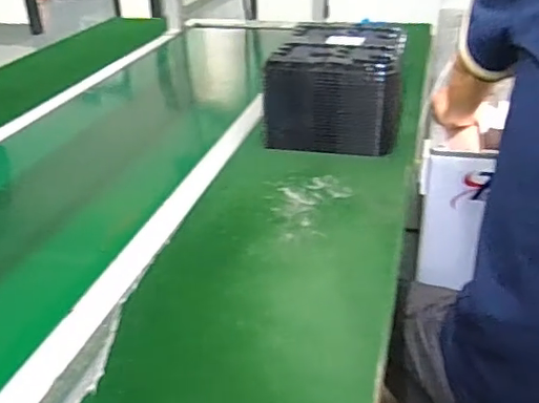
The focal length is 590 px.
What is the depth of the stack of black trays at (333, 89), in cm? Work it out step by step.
Edge pixels: (262, 89), (402, 89)
Actual size: about 23.9 cm
Apparent size = 402 - 262 = 140 px
Depth = focal length * actual size / apparent size = 590 * 23.9 / 140 = 100.7 cm
